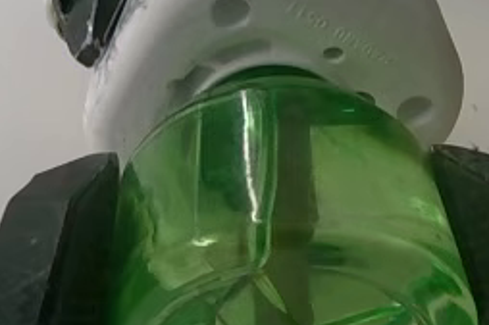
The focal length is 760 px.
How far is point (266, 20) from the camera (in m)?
0.104
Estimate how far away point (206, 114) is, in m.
0.094
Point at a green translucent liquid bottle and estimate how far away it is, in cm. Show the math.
Position in the image: (295, 312)
Edges: (118, 259), (457, 259)
Size in pixels = 457 - 118 = 339 px
Actual size ≈ 3.6 cm
Distance from the camera = focal length * actual size / size in pixels = 760 * 3.6 / 339 = 8.1 cm
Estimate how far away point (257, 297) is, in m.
0.082
